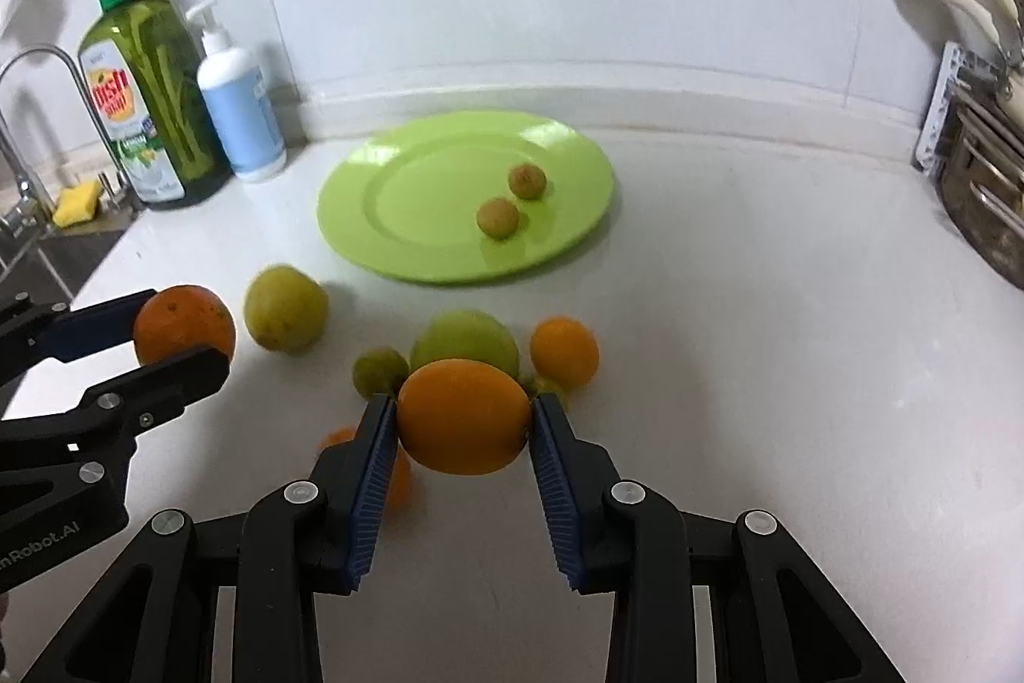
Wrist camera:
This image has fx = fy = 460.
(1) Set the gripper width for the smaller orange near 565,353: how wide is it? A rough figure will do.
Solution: 3 cm
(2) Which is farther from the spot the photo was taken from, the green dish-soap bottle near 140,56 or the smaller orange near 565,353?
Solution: the green dish-soap bottle
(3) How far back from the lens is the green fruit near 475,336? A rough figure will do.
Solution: 19 cm
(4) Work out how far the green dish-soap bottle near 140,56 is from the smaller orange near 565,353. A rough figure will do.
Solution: 41 cm
